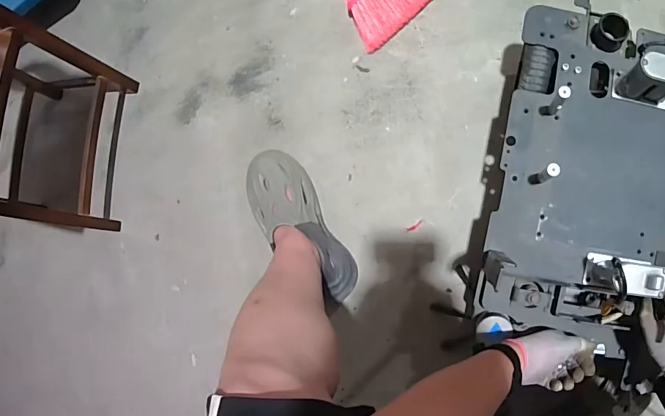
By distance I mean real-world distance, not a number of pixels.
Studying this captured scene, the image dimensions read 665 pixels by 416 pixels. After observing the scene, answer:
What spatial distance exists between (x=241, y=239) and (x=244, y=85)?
0.314 m

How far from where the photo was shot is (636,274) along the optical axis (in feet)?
1.428

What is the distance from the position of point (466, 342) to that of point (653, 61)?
560 millimetres

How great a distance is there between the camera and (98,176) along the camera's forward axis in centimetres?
103.6

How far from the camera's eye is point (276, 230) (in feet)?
2.491

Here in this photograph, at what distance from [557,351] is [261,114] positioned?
0.683 meters

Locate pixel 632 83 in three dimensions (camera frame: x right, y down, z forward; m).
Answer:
(0.428, -0.177, 0.526)

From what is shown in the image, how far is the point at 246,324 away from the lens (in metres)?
0.476

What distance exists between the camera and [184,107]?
0.952 metres

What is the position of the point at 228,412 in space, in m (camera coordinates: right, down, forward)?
(-0.092, 0.168, 0.340)

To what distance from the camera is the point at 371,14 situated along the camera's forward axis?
2.585 ft

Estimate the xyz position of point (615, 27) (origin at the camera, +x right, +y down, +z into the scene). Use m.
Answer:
(0.420, -0.273, 0.542)

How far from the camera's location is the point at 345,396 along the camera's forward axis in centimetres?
80.9

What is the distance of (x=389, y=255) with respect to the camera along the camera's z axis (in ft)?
2.638

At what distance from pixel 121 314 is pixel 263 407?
0.759 metres

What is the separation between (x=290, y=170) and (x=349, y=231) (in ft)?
0.508

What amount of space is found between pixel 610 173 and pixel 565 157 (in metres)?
0.072

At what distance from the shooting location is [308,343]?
0.450 metres
